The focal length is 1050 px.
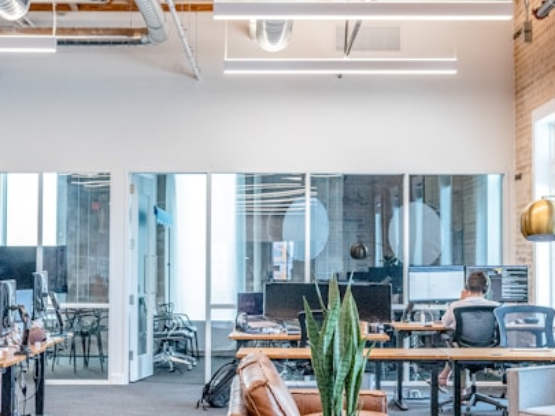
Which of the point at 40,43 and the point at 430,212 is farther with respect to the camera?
the point at 430,212

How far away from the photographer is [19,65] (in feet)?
35.5

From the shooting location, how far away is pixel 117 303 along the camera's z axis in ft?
35.3

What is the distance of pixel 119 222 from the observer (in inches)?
424

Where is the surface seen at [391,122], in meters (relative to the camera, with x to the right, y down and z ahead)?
(1.17, -0.88, 10.88)

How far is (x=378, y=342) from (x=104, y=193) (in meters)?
3.42

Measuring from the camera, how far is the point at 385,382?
10622 mm

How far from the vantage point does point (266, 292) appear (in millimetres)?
8731

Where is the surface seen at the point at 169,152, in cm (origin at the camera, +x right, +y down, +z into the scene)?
(-112, -57, 1084)

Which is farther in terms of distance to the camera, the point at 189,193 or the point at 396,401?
the point at 189,193

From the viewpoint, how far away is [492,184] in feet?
36.0

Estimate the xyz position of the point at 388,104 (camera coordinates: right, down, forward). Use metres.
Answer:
(1.14, -1.06, 10.89)

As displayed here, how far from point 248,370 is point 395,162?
255 inches

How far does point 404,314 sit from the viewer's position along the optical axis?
414 inches

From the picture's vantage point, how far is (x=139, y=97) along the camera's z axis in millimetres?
10837

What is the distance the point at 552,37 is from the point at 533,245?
2.02 meters

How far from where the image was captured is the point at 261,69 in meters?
9.14

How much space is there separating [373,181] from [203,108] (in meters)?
1.91

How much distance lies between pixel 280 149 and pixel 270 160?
15 cm

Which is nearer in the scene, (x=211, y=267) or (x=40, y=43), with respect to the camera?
(x=40, y=43)

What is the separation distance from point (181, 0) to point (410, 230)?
3.30 meters
